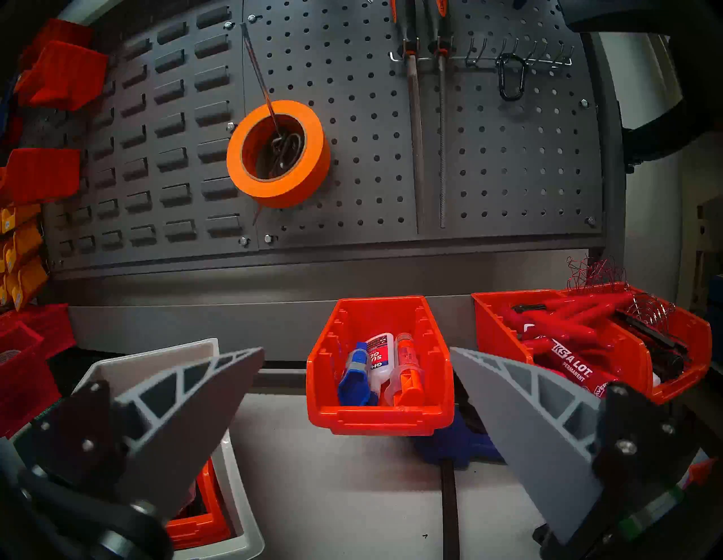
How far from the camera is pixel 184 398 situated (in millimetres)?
65

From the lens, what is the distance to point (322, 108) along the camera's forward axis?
32.2 cm

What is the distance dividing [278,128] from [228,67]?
13.6 centimetres

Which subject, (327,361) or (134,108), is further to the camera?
(134,108)

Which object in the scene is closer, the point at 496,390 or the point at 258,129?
the point at 496,390

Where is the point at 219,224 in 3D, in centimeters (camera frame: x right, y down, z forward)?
(-18.8, -7.3, 36.7)

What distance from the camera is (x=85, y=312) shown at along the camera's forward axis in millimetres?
395

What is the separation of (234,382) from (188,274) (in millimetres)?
501

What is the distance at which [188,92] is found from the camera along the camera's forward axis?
33.3 cm

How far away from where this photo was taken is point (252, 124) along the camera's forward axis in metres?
0.29

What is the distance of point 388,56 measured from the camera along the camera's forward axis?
0.30 meters

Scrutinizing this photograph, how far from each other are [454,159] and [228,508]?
1.324ft

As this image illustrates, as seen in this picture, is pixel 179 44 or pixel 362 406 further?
pixel 179 44

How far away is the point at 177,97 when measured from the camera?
0.34 metres

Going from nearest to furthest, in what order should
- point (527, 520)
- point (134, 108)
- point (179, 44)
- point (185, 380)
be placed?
1. point (185, 380)
2. point (527, 520)
3. point (179, 44)
4. point (134, 108)

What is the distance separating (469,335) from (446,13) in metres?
0.39

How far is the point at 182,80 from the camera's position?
0.33 metres

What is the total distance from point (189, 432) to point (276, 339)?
30.4cm

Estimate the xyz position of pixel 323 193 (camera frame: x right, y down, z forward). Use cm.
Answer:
(-4.2, -10.7, 34.4)

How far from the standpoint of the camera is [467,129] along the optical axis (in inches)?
12.10

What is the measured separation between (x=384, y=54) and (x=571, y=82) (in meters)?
0.24

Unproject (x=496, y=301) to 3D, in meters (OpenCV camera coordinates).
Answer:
(0.164, 0.028, 0.313)

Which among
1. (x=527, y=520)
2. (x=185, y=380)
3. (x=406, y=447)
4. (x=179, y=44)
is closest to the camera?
(x=185, y=380)
